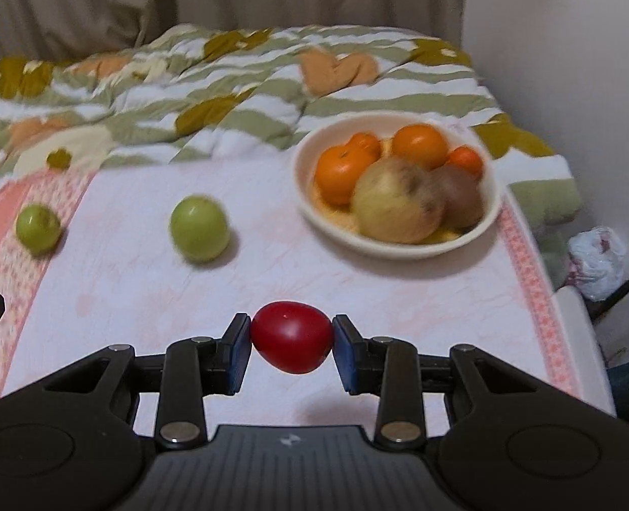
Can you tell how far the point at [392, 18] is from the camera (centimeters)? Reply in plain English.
The point at [392, 18] is at a depth of 126.8cm.
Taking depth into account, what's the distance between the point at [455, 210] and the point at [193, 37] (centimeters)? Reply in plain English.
The Euclidean distance from the point at [455, 210] to the point at [193, 37] measures 119.0cm.
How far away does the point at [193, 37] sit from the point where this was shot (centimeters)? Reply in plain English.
Relative to the camera, the point at [193, 37] sits at a depth of 109.4cm.
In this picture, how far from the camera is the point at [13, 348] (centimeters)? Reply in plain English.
The distance between the lens and the point at [13, 348] is 26.0cm.
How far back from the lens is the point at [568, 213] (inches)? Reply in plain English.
The point at [568, 213] lies at roughly 20.0in from the camera.
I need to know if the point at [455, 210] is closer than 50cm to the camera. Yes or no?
Yes.
